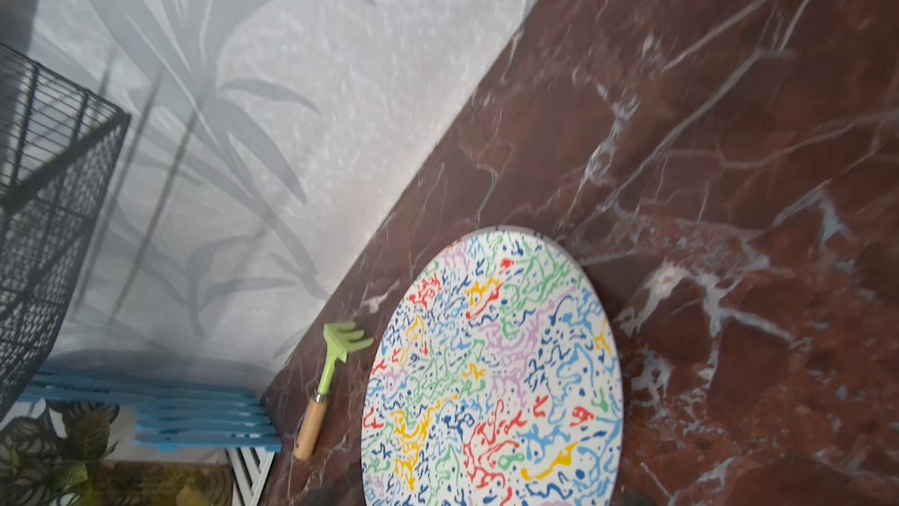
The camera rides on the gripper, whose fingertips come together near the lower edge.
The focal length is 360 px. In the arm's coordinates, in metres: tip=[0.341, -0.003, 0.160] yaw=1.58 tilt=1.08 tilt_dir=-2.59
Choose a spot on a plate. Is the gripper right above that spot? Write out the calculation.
Plate: at (491, 421)
Going straight down, the gripper lands at: (670, 481)
Error right in the image ≈ -0.100 m
Error up in the image ≈ 0.032 m
Image right, in the arm's axes = (cos(yaw), sin(yaw)) = (cos(1.58), sin(1.58)) = (-0.009, 1.000)
Image up, in the arm's axes = (-sin(yaw), cos(yaw)) = (-1.000, -0.009)
Move = error right × image right + error up × image up = -0.100 × (-0.009, 1.000) + 0.032 × (-1.000, -0.009) = (-0.031, -0.100) m
New position = tip + move = (0.341, -0.003) + (-0.031, -0.100) = (0.310, -0.103) m
Distance to move = √((-0.031)² + (-0.100)²) = 0.105 m
Lined up (within 0.02 m)? 0.105 ≥ 0.02, so no
